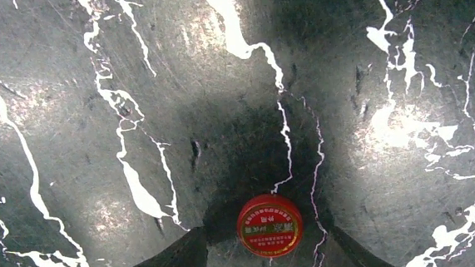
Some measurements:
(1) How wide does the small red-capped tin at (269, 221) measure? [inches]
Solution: 1.0 in
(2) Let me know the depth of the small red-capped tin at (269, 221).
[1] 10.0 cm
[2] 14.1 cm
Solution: [2]
